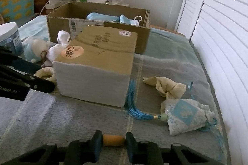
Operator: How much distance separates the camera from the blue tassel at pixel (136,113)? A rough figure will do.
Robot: 19 cm, roughly.
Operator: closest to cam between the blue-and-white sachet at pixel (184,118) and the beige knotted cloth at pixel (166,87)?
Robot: The blue-and-white sachet, it seems.
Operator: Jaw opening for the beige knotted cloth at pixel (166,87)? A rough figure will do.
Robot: Probably around 3 cm.
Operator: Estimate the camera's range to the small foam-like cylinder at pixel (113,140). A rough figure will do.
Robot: Roughly 15 cm from the viewpoint.
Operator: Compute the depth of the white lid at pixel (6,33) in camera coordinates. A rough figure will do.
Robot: Around 21 cm.
